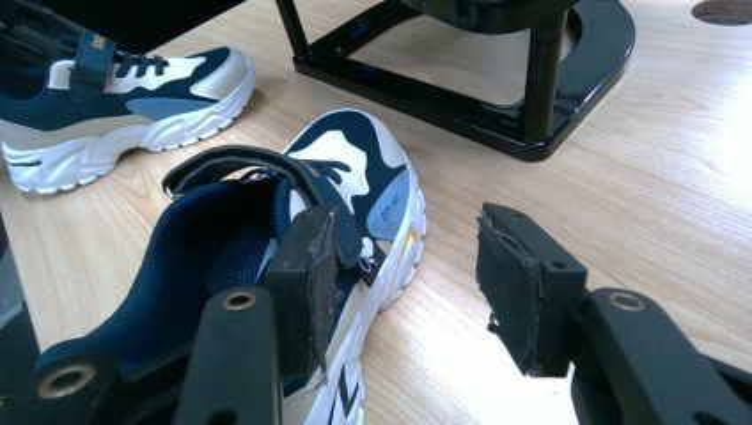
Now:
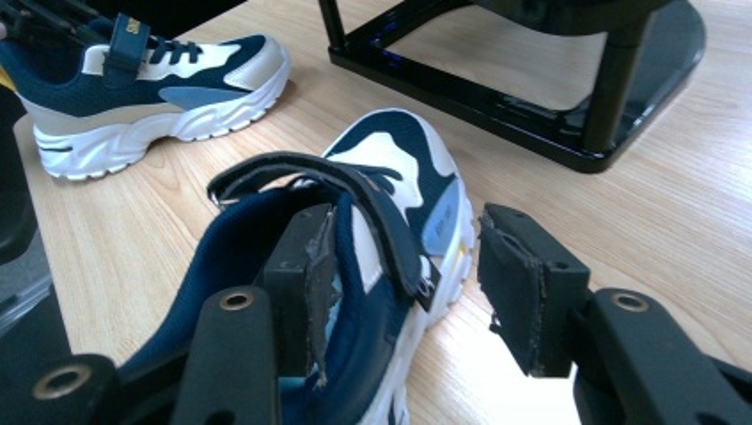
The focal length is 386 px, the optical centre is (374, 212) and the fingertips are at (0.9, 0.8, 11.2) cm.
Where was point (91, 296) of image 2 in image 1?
[61, 303]
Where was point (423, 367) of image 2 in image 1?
[379, 346]
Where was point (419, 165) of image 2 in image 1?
[368, 158]
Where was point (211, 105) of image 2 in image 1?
[179, 115]
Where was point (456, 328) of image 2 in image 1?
[411, 310]
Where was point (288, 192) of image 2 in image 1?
[240, 184]
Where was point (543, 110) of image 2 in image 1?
[491, 106]
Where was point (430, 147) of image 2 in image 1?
[379, 142]
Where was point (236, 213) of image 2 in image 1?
[187, 202]
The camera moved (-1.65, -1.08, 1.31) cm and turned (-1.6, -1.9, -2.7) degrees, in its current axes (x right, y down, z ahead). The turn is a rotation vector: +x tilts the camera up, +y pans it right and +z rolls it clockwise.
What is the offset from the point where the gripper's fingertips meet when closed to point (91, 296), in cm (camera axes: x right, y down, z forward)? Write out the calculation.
Match in image 1: (61, 303)
Lens distortion: small
Without the rotation = (61, 303) rotated by (1.6, 1.9, 2.7) degrees = (80, 275)
Parallax in y = 275 - 296 = -21 px
Pixels from centre = 275 - 212 = 63 px
Depth = (focal length · move down - pixels from centre · move ahead) / parallax = (386 · (-1.08) - 63 · 1.31) / (-21) = (-416.88 - 82.53) / (-21) = -499.41 / (-21) = 23.8 cm
Right of the camera ≈ -17.6 cm
Down from the camera ≈ 5.2 cm
From the fingertips = (right, down, depth) - fingertips = (-17.6, 5.2, 23.8) - (0.9, 0.8, 11.2) = (-18.5, 4.4, 12.6) cm
Is that point where the fingertips would close? no
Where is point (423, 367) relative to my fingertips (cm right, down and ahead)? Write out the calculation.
Match in image 1: (379, 346)
Lens distortion: small
Without the rotation = (379, 346) rotated by (1.6, 1.9, 2.7) degrees = (386, 335)
Parallax in x = 386 - 423 = -37 px
Pixels from centre = 386 - 374 = 12 px
Depth = (focal length · move right - pixels from centre · move ahead) / parallax = (386 · (-1.65) - 12 · 1.31) / (-37) = (-636.9 - 15.72) / (-37) = -652.62 / (-37) = 17.6 cm
Right of the camera = (x - centre x) · depth / focal length = (423 - 374) · 17.6 / 386 = 2.2 cm
Down from the camera = (y - centre y) · depth / focal length = (367 - 212) · 17.6 / 386 = 7.1 cm
From the fingertips = (right, down, depth) - fingertips = (2.2, 7.1, 17.6) - (0.9, 0.8, 11.2) = (1.3, 6.3, 6.4) cm
Is that point where the fingertips would close? no
